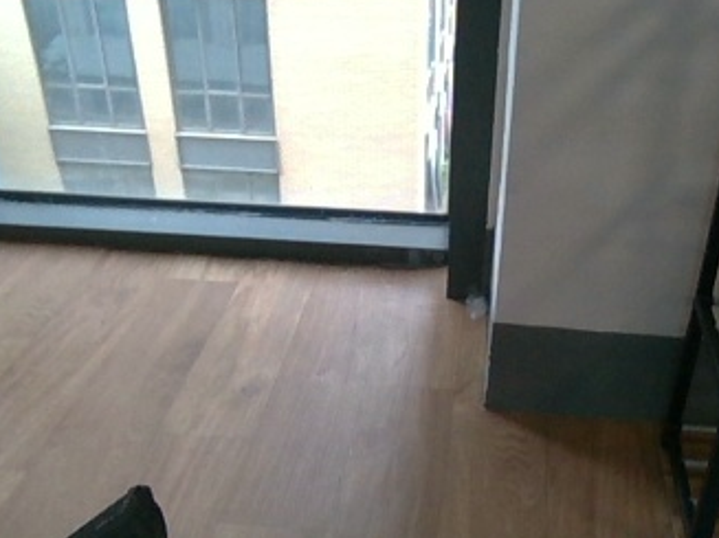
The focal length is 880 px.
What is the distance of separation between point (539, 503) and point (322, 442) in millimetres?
221

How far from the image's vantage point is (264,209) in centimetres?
131.5

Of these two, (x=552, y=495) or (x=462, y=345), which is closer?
(x=552, y=495)

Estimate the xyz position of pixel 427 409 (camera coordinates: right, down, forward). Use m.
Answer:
(0.071, 0.145, 0.893)

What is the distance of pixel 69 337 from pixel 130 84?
0.42 metres

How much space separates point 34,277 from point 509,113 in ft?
2.35

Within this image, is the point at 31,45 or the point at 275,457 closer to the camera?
the point at 275,457

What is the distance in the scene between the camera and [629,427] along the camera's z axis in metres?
0.85

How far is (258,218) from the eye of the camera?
4.229 feet

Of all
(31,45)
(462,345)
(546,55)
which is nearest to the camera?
(546,55)

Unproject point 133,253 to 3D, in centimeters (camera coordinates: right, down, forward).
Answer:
(-30.5, -1.9, 122.5)

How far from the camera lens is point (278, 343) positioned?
101.6cm

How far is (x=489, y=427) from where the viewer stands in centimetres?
86.2

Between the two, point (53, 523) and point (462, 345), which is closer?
point (53, 523)

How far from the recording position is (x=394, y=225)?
126.3cm

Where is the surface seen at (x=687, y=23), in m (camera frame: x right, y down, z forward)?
(0.246, -0.185, 0.653)

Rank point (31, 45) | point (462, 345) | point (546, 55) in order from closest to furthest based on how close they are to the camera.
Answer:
1. point (546, 55)
2. point (462, 345)
3. point (31, 45)

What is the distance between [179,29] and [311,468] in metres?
0.69

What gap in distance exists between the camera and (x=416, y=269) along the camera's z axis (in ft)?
3.86

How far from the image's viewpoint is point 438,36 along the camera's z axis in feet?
3.85

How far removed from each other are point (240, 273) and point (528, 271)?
46.5 cm

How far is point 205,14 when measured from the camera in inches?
48.20

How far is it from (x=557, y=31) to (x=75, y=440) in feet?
1.93
